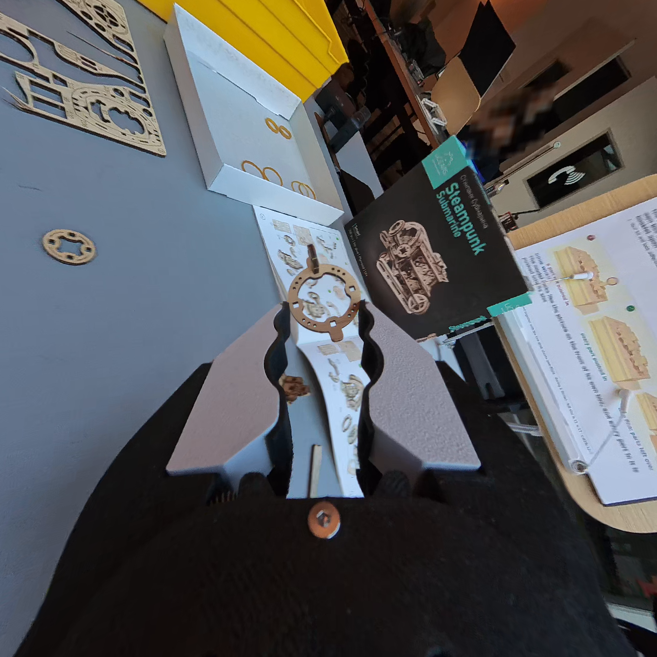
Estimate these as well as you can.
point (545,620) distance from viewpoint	4.0 cm
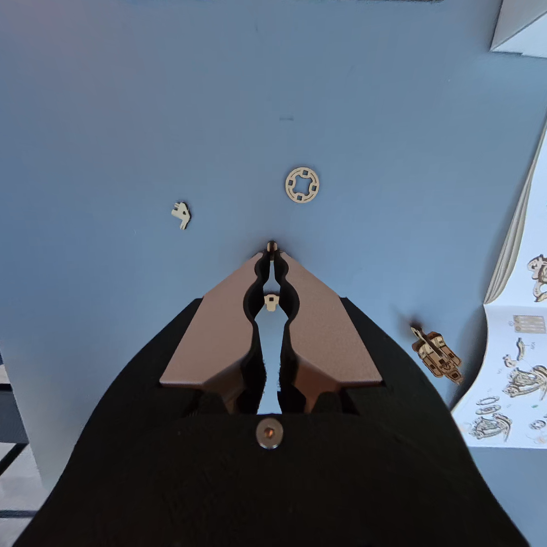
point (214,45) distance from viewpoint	12.9 cm
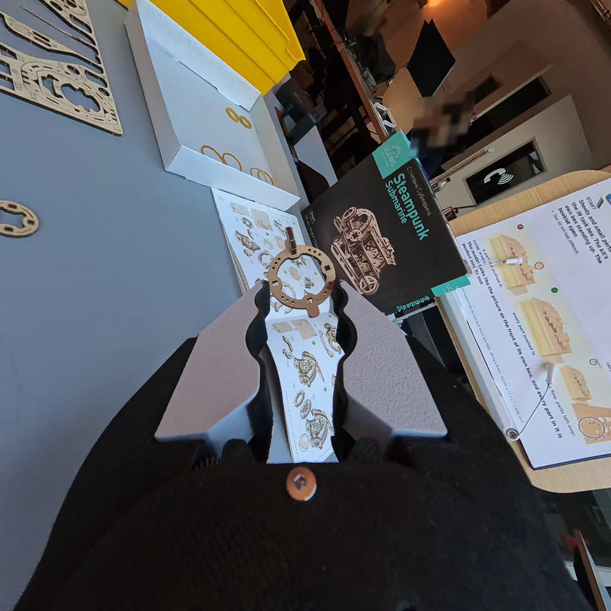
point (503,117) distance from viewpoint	348.1 cm
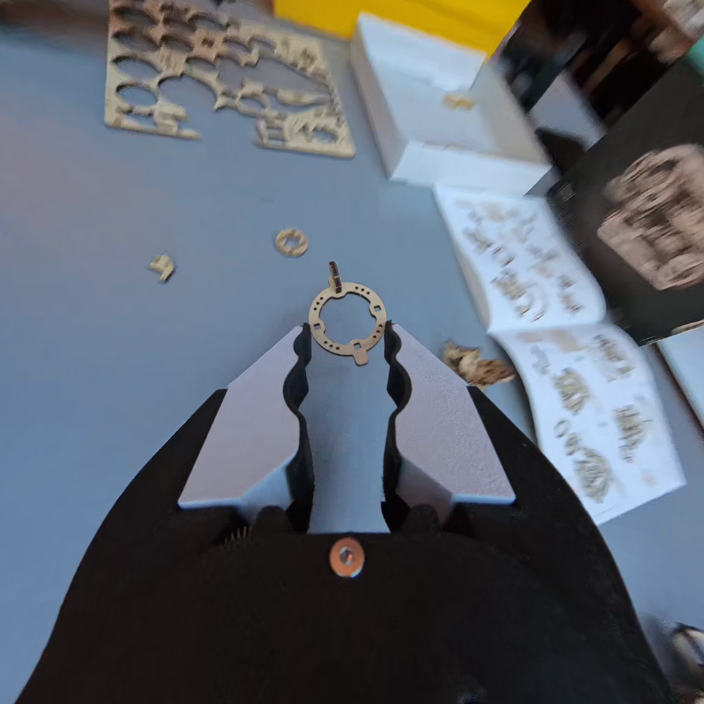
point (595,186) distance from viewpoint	29.9 cm
